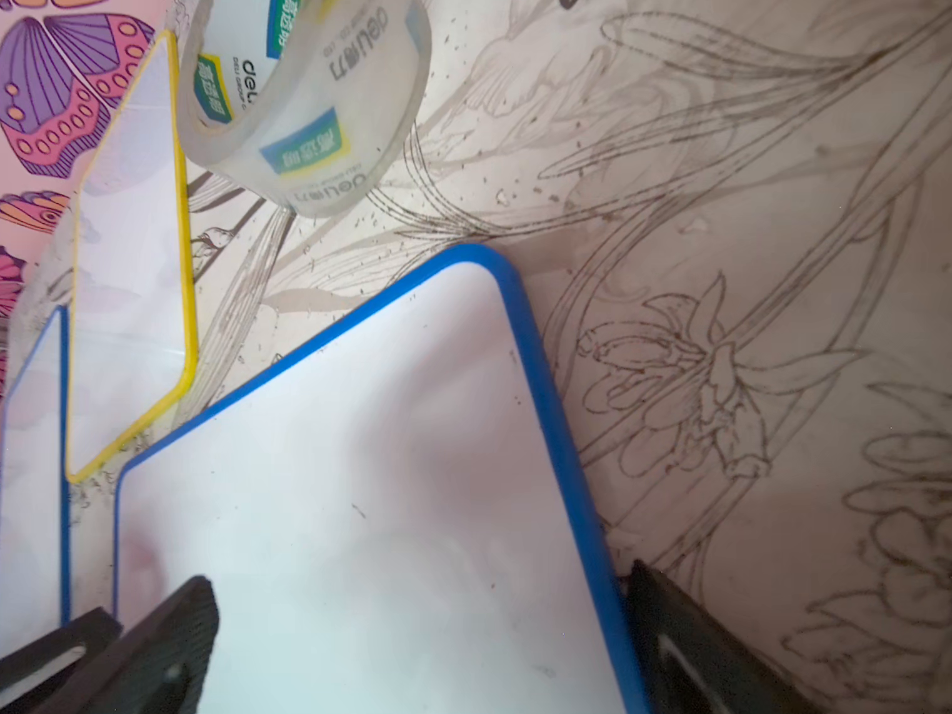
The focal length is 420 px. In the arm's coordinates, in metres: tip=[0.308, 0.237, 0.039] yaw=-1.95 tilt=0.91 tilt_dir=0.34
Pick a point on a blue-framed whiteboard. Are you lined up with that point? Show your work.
Blue-framed whiteboard: at (370, 496)
Spot straight below the gripper: (497, 568)
Error right in the image ≈ -0.050 m
Error up in the image ≈ 0.015 m
Image right, in the arm's axes = (cos(yaw), sin(yaw)) = (cos(-1.95), sin(-1.95)) = (-0.370, -0.929)
Image up, in the arm's axes = (-sin(yaw), cos(yaw)) = (0.929, -0.370)
Move = error right × image right + error up × image up = -0.050 × (-0.370, -0.929) + 0.015 × (0.929, -0.370) = (0.032, 0.041) m
Target = tip + move = (0.308, 0.237) + (0.032, 0.041) = (0.340, 0.278) m
Length of the move = √(0.032² + 0.041²) = 0.052 m
Lined up (within 0.02 m)? 0.052 ≥ 0.02, so no
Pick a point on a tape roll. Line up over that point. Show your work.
Tape roll: at (300, 87)
Spot straight below the gripper: (497, 568)
Error right in the image ≈ -0.043 m
Error up in the image ≈ 0.138 m
Image right, in the arm's axes = (cos(yaw), sin(yaw)) = (cos(-1.95), sin(-1.95)) = (-0.370, -0.929)
Image up, in the arm's axes = (-sin(yaw), cos(yaw)) = (0.929, -0.370)
Move = error right × image right + error up × image up = -0.043 × (-0.370, -0.929) + 0.138 × (0.929, -0.370) = (0.144, -0.011) m
Target = tip + move = (0.308, 0.237) + (0.144, -0.011) = (0.452, 0.226) m
Length of the move = √(0.144² + (-0.011)²) = 0.144 m
Lined up to begin with (within 0.02 m)? 0.144 ≥ 0.02, so no
